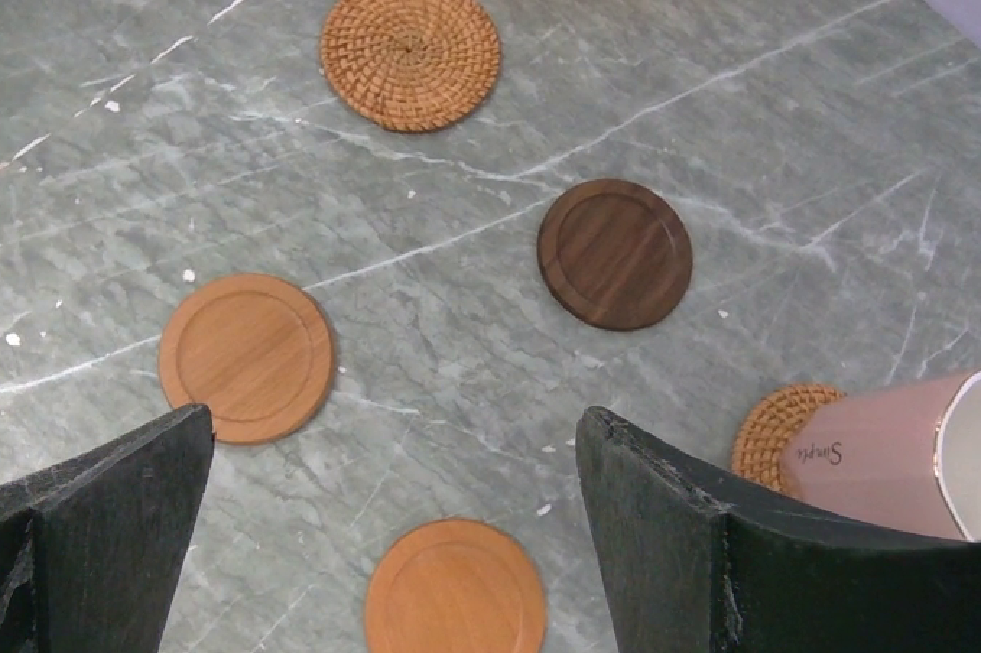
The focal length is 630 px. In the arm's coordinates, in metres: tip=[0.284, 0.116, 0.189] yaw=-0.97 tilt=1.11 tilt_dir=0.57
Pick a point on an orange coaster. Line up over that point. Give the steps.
Orange coaster: pixel (454, 606)
Going straight down, the gripper lands at: (382, 461)
Offset right in the image ≈ 0.036 m
Offset up in the image ≈ -0.071 m
Image right, in the arm's axes = (cos(yaw), sin(yaw)) = (cos(-0.97), sin(-0.97)) = (0.565, -0.825)
Image up, in the arm's axes = (-sin(yaw), cos(yaw)) = (0.825, 0.565)
Move = offset right * image right + offset up * image up = 0.036 * (0.565, -0.825) + (-0.071) * (0.825, 0.565) = (-0.038, -0.070) m
New position = tip + move = (0.284, 0.116) + (-0.038, -0.070) = (0.246, 0.046) m
Distance to move = sqrt((-0.038)^2 + (-0.070)^2) = 0.080 m
Lined up before the move (within 0.02 m)? 0.080 >= 0.02, so no
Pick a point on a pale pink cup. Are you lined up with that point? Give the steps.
Pale pink cup: pixel (902, 455)
Going straight down, the gripper lands at: (382, 461)
Offset right in the image ≈ 0.199 m
Offset up in the image ≈ -0.002 m
Image right, in the arm's axes = (cos(yaw), sin(yaw)) = (cos(-0.97), sin(-0.97)) = (0.565, -0.825)
Image up, in the arm's axes = (-sin(yaw), cos(yaw)) = (0.825, 0.565)
Move = offset right * image right + offset up * image up = 0.199 * (0.565, -0.825) + (-0.002) * (0.825, 0.565) = (0.111, -0.165) m
New position = tip + move = (0.284, 0.116) + (0.111, -0.165) = (0.395, -0.049) m
Distance to move = sqrt(0.111^2 + (-0.165)^2) = 0.199 m
Lined up (within 0.02 m)? 0.199 >= 0.02, so no
